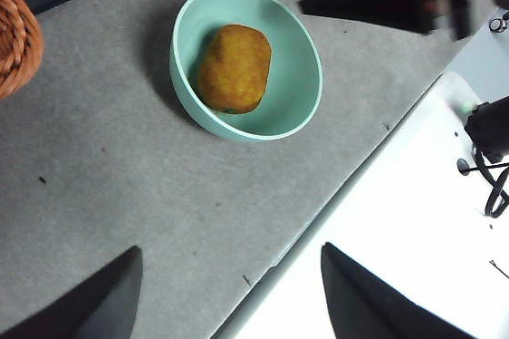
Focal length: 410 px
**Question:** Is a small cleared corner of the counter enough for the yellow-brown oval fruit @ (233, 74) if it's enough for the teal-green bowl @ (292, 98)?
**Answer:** yes

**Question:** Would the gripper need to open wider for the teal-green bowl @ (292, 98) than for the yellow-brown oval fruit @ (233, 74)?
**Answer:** yes

